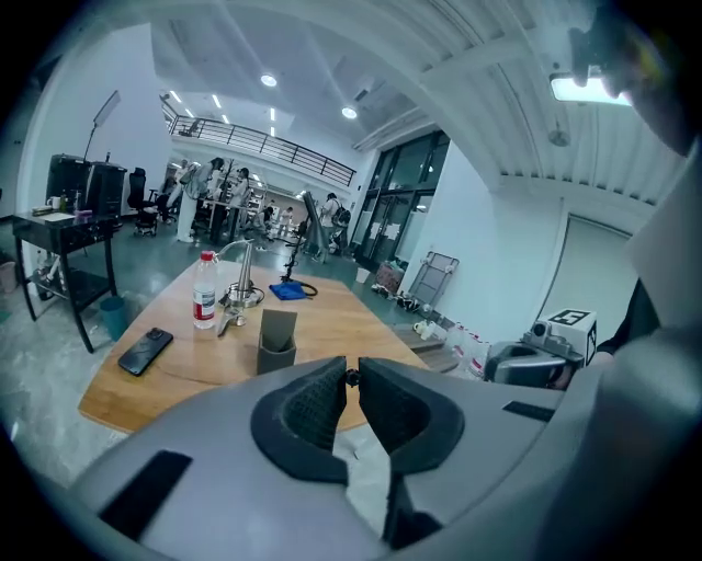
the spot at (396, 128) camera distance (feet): 12.8
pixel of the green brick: green brick not visible
